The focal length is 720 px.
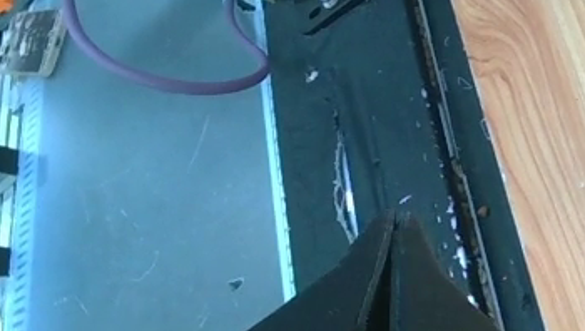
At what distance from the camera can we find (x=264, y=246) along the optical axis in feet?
1.523

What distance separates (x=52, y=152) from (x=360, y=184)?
0.434 metres

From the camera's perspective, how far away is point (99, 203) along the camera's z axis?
0.648 m

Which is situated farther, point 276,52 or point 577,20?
point 276,52

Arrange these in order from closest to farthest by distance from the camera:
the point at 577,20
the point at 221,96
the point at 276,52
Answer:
1. the point at 577,20
2. the point at 276,52
3. the point at 221,96

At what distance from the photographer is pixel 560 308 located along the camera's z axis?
300 millimetres

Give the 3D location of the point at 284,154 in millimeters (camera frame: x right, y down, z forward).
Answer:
(-3, -7, 468)

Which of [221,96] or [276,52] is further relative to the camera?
[221,96]

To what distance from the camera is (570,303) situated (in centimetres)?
29.7

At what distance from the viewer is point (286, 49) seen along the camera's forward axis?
0.495 m

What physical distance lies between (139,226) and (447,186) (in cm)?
29.9

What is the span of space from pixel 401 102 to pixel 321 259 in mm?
100

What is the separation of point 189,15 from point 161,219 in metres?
0.172

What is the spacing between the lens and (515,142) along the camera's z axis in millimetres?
338

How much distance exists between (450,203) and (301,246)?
0.352ft

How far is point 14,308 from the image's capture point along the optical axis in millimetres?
722

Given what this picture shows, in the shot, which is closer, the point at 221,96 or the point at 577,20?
the point at 577,20

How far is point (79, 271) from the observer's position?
2.109 feet

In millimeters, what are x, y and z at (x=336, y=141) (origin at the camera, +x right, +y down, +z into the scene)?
(28, -15, 434)

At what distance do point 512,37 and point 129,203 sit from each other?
0.361m

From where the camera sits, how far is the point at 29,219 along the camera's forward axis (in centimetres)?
75.1

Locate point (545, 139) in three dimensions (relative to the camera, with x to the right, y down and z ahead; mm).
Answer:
(120, -12, 326)

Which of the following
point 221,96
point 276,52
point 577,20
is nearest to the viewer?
point 577,20
